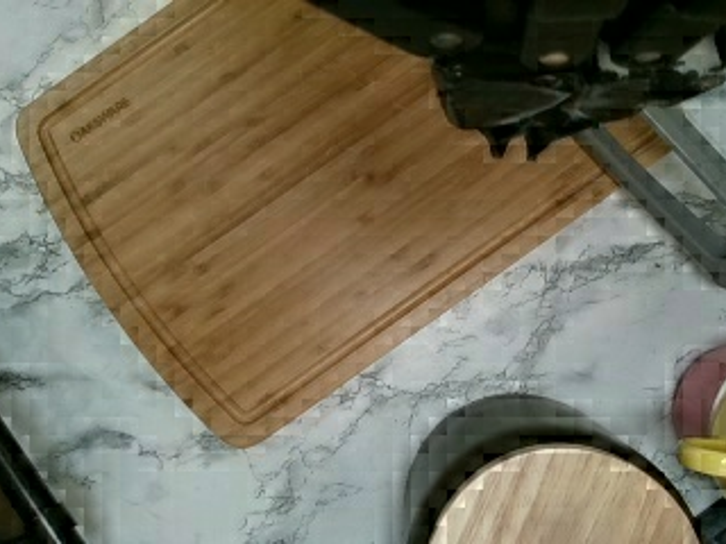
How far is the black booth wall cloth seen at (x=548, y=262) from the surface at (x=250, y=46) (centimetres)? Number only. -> No black booth wall cloth visible
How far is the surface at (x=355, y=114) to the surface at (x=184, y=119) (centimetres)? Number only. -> 12.1
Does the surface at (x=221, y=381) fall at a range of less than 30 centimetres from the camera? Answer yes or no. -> No
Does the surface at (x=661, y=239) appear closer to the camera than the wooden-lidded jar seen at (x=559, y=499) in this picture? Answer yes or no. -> No
